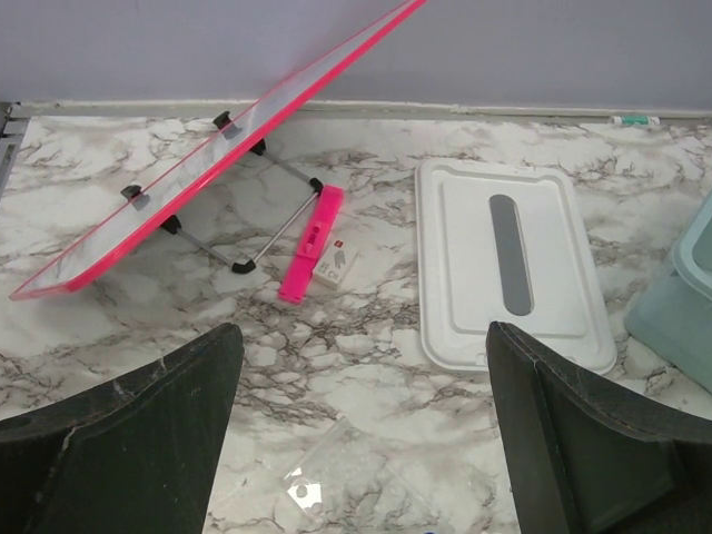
> Is it pixel 591,89 or pixel 124,422 that's closer to the camera?
pixel 124,422
> Say how far pixel 97,478 is from pixel 605,451. (Unit: meters) Leave out the unit.
0.08
> Depth reading at pixel 97,478, in meters? Leave out the unit.
0.08
> what is distance of pixel 605,451 to the camera
(Unit: meters) Leave out the unit.
0.07
